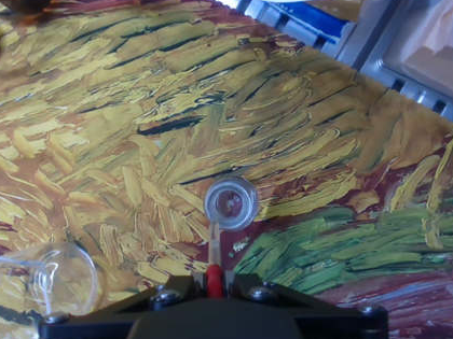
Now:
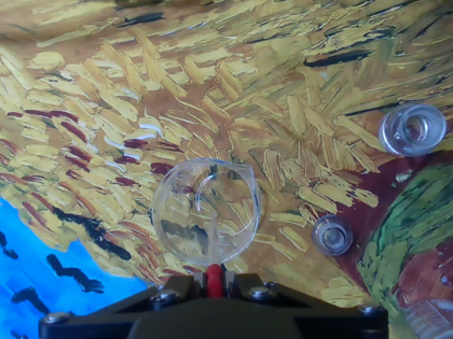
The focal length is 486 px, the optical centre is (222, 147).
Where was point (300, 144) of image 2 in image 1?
[136, 217]
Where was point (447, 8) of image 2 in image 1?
[274, 70]
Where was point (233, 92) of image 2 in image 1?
[66, 164]
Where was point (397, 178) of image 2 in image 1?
[234, 247]
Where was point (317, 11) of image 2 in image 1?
[148, 77]
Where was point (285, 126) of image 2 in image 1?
[121, 198]
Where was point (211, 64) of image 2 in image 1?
[41, 136]
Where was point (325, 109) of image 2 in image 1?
[160, 178]
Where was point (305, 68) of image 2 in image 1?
[139, 136]
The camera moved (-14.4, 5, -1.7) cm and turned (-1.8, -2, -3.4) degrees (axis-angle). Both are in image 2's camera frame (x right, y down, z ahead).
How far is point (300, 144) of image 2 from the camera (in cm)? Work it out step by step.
Same point in image 1: (136, 217)
Lens distortion: small
Without the rotation = (136, 217) rotated by (1.8, 2, 3.4) degrees = (150, 196)
Parallax in x = 150 − 300 = -150 px
Pixels from centre = 150 − 222 = -72 px
Depth = (focal length × move right − pixels from centre × move ahead) / parallax = (486 × (-14.4) − (-72) × (-1.7)) / (-150) = (-6998.4 − 122.4) / (-150) = -7120.8 / (-150) = 47.5 cm
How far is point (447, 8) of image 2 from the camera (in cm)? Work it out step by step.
Same point in image 1: (274, 70)
Lens distortion: small
Without the rotation = (274, 70) rotated by (1.8, 2, 3.4) degrees = (297, 58)
Parallax in x = 297 − 447 = -150 px
Pixels from centre = 297 − 222 = 75 px
Depth = (focal length × move right − pixels from centre × move ahead) / parallax = (486 × (-14.4) − 75 × (-1.7)) / (-150) = (-6998.4 − (-127.5)) / (-150) = -6870.9 / (-150) = 45.8 cm
